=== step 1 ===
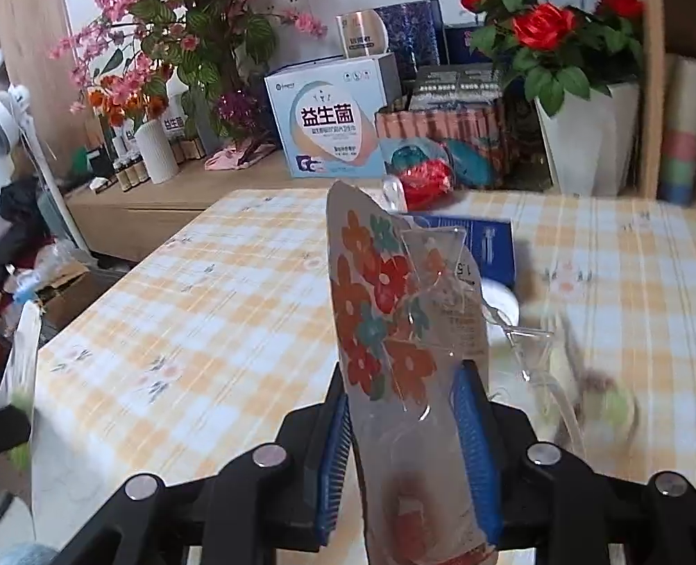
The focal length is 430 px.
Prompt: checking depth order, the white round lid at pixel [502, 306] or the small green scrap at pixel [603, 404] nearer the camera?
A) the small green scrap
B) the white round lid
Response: A

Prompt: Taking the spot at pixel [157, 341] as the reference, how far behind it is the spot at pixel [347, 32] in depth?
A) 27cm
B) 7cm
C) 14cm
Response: A

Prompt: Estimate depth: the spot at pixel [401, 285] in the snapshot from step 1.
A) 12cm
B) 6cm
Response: A

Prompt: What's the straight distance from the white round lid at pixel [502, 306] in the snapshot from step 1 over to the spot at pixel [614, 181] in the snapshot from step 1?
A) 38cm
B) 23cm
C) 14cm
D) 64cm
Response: A

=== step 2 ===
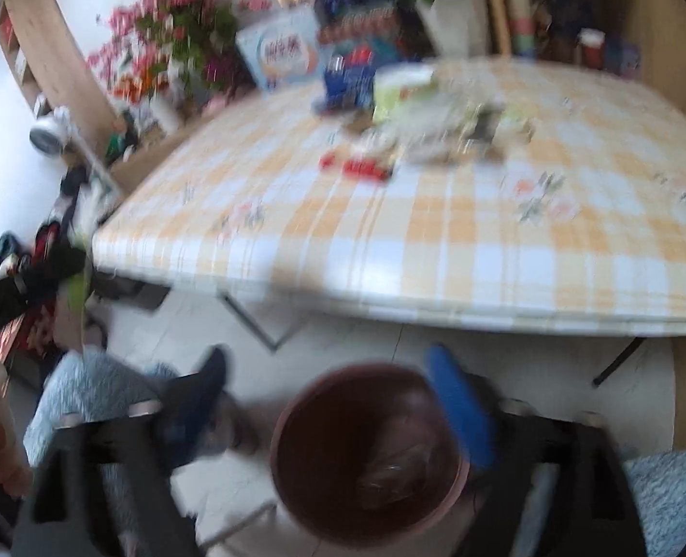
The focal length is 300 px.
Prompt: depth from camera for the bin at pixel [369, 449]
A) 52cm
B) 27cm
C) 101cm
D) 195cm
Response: A

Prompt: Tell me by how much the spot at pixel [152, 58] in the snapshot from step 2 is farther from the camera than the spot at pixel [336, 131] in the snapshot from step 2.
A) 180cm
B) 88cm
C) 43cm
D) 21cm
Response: D

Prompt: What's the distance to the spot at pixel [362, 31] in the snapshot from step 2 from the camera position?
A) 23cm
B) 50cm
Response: B

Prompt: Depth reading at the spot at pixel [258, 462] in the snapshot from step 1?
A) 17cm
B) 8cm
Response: B

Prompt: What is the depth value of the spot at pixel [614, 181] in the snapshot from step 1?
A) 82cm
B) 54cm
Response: B

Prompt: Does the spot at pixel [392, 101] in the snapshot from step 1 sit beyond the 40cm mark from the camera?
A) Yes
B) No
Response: A

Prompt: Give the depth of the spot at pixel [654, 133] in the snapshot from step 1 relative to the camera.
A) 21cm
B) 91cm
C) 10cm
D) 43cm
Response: D

